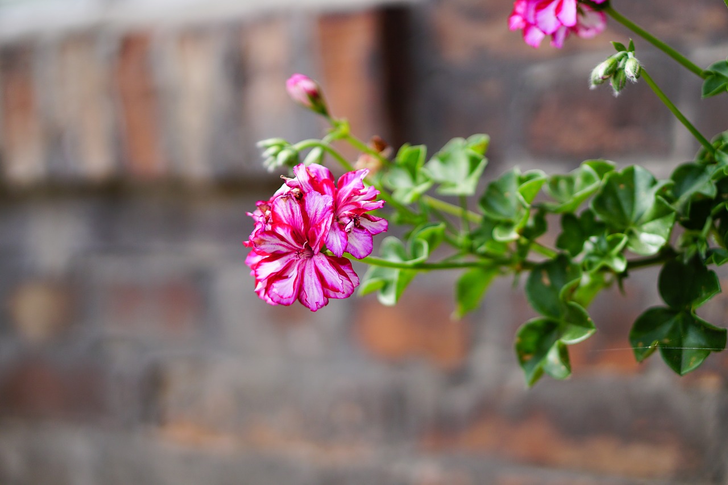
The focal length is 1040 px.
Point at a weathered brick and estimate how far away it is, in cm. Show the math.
Pixel: (79, 110)
Opposite edges: (75, 36), (83, 178)
Size in pixels = sqrt((83 - 75)^2 + (178 - 36)^2) = 142 px
Real size ≈ 13.1 cm
Depth = focal length * real size / size in pixels = 1040 * 13.1 / 142 = 95.9 cm
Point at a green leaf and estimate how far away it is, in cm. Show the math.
Pixel: (636, 209)
Opposite edges: (611, 173), (662, 246)
Size in pixels = sqrt((662 - 611)^2 + (246 - 173)^2) = 89 px
Real size ≈ 4.2 cm
Depth = focal length * real size / size in pixels = 1040 * 4.2 / 89 = 49.1 cm
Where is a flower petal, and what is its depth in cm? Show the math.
Pixel: (317, 218)
Opposite edges: (317, 252), (318, 193)
Size in pixels = sqrt((318 - 317)^2 + (252 - 193)^2) = 59 px
Real size ≈ 2.4 cm
Depth = focal length * real size / size in pixels = 1040 * 2.4 / 59 = 42.3 cm
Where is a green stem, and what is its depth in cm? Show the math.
Pixel: (441, 264)
Opposite edges: (359, 260), (533, 264)
Size in pixels = sqrt((533 - 359)^2 + (264 - 260)^2) = 174 px
Real size ≈ 8.1 cm
Depth = focal length * real size / size in pixels = 1040 * 8.1 / 174 = 48.4 cm
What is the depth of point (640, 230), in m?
0.488
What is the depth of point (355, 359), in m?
0.908
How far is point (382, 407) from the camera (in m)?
0.893
